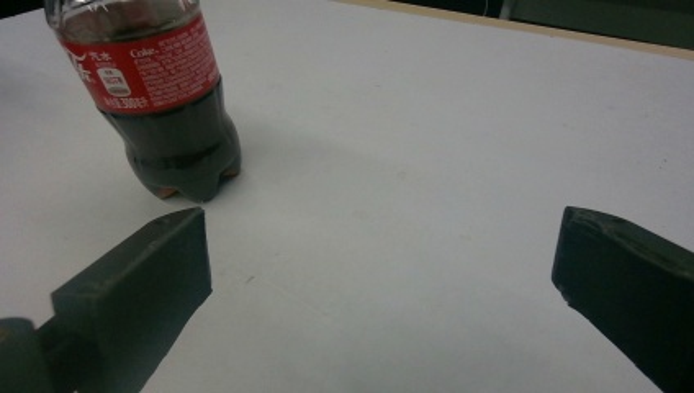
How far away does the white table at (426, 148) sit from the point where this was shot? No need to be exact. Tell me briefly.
10 inches.
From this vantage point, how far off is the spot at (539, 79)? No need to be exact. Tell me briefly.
Depth: 12 inches.
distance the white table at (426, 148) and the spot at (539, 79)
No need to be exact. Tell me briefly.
Somewhere around 6 inches.
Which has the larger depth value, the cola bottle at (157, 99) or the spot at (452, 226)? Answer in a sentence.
My answer is the spot at (452, 226).
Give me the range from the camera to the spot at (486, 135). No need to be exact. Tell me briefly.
Around 10 inches.
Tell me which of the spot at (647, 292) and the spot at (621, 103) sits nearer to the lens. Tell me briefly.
Closer: the spot at (647, 292)
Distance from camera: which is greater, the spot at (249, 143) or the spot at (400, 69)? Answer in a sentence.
The spot at (400, 69) is farther.
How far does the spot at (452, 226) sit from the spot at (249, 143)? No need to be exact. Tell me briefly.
approx 6 inches
